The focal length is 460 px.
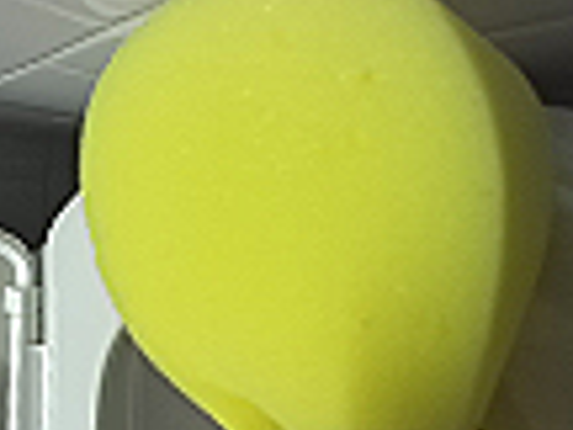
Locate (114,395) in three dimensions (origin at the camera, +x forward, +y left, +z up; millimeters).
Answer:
(304, 116, -122)

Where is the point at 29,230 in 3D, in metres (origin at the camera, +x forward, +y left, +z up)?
(0.628, 0.357, -0.022)

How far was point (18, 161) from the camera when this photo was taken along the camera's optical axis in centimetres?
60.6

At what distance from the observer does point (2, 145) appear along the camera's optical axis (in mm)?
591

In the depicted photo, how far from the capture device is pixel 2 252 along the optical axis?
0.339 m

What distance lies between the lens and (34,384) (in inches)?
12.81

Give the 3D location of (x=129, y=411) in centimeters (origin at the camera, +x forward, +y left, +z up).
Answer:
(32.0, 11.1, -13.9)

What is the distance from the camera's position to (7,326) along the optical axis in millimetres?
337

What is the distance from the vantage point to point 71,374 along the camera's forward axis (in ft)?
1.012

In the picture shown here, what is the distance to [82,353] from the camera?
301mm

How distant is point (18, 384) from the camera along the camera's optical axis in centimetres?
32.7

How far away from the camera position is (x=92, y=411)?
294 mm
